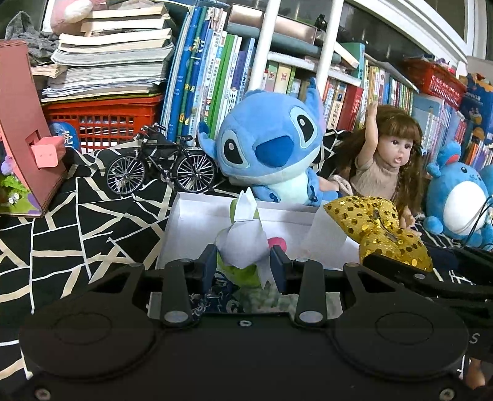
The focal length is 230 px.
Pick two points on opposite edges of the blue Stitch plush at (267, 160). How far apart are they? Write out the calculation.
Real size ≈ 15.5 cm
Endpoints: (253, 90), (276, 201)
Apparent size = √((276 − 253)² + (201 − 90)²) = 113 px
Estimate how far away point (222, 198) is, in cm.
29.5
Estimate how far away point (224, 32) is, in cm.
29.2
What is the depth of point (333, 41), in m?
0.309
